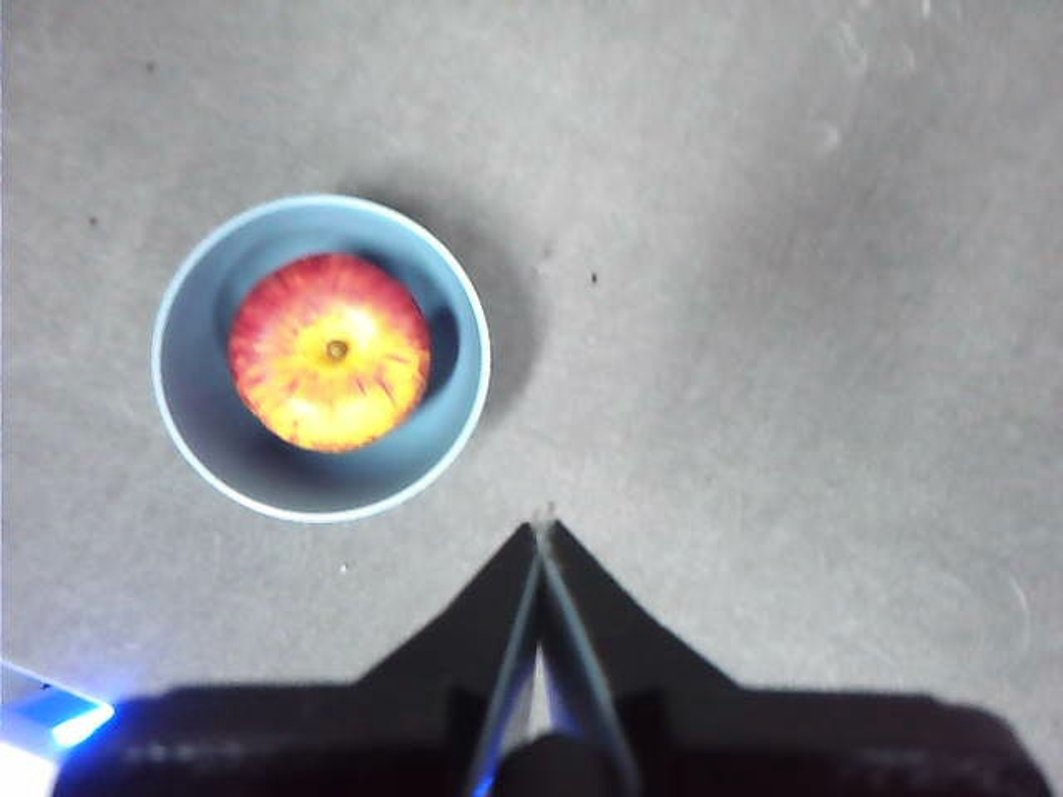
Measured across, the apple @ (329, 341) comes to 7.1 centimeters.
